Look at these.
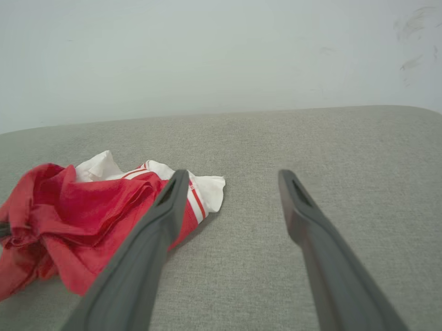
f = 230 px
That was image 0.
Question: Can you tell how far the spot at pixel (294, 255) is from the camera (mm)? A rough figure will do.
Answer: 209 mm.

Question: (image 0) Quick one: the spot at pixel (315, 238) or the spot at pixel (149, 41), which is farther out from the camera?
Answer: The spot at pixel (149, 41).

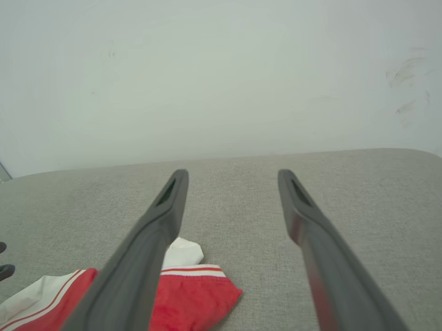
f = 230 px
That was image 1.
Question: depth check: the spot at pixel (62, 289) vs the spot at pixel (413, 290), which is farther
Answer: The spot at pixel (62, 289).

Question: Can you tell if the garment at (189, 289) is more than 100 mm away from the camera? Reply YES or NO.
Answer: YES.

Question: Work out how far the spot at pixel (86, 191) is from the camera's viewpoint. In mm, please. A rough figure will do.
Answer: 464 mm.

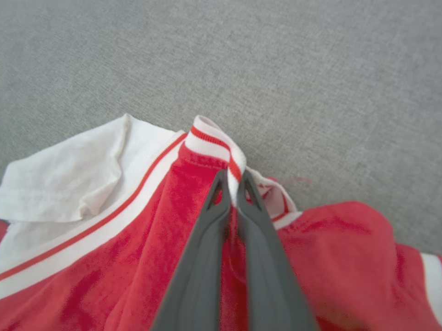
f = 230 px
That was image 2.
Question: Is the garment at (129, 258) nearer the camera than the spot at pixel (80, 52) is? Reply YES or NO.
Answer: YES.

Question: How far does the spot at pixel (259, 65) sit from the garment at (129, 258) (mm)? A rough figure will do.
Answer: 146 mm.

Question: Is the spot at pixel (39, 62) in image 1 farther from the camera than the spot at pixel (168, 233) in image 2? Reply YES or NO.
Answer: YES.

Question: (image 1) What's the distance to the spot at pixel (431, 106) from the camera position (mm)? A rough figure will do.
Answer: 530 mm.

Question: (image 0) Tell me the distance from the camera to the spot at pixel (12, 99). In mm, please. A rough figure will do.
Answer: 736 mm.

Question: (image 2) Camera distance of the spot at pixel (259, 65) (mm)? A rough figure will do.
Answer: 152 mm.

